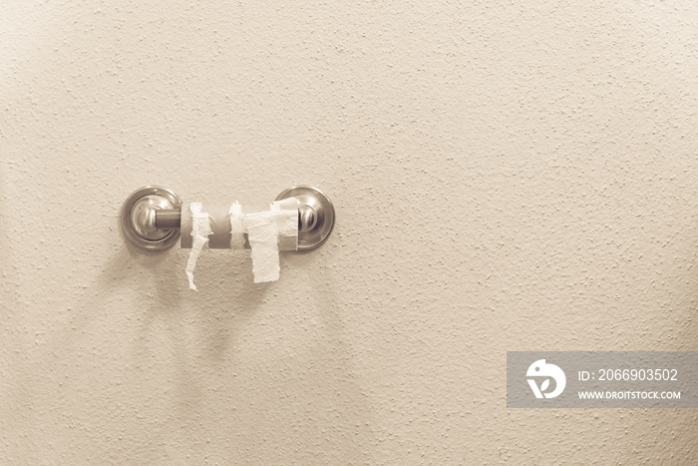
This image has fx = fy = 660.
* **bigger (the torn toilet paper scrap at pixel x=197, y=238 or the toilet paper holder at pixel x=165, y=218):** The toilet paper holder.
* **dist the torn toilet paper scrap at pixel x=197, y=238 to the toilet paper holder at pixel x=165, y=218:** 49mm.
